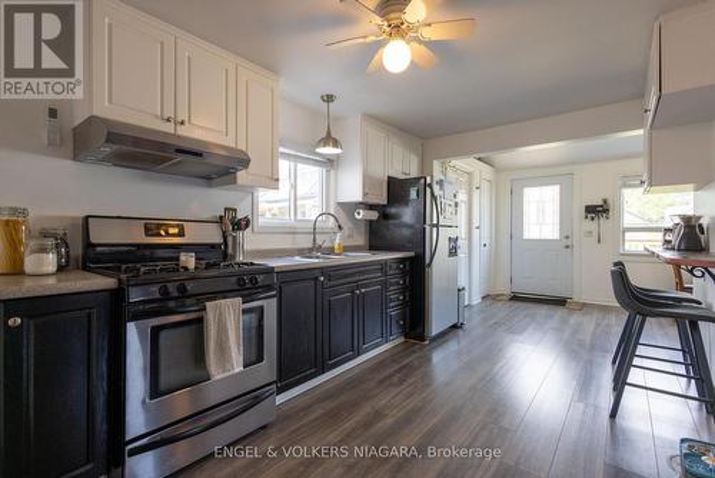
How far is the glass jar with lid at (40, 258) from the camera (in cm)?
165.0
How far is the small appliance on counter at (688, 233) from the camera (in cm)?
262.1
